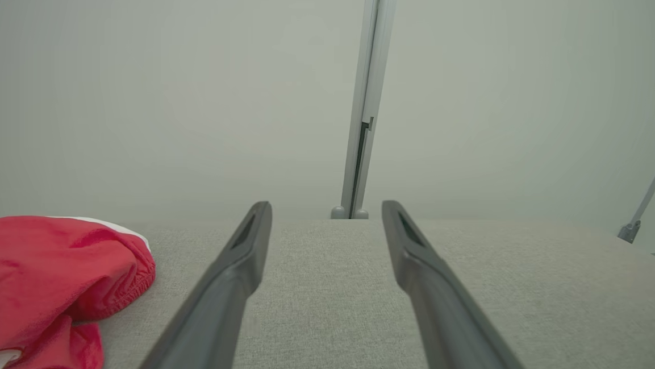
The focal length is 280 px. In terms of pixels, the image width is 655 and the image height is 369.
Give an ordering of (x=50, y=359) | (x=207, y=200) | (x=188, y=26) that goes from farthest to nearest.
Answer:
(x=207, y=200), (x=188, y=26), (x=50, y=359)

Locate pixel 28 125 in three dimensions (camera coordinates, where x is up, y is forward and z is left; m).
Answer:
(0.133, 0.604, 0.672)

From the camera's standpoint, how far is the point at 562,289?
0.337 m

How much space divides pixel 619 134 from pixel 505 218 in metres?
0.417

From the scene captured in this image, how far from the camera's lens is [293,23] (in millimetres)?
618

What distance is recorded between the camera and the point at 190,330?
0.058 meters

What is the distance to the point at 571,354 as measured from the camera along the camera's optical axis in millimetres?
248

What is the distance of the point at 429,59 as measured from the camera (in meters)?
0.671

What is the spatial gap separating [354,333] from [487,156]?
2.344ft

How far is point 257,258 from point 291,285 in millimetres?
245

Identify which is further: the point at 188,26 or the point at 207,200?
the point at 207,200

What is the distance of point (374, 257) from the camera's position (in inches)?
14.71

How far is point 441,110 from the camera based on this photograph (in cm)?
72.0

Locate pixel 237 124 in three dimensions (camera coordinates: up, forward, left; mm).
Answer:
(148, 682, 218)

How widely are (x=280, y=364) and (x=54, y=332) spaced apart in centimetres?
17.8

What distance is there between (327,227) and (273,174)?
0.336m

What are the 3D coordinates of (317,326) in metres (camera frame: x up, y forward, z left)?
(-0.135, 0.262, 0.009)

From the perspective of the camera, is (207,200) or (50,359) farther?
(207,200)

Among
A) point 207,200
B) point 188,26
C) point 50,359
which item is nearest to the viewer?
point 50,359

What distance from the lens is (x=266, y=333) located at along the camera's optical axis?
25.1 cm

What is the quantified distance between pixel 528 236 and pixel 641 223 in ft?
2.883

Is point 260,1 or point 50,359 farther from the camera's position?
point 260,1

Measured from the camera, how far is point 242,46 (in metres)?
0.620
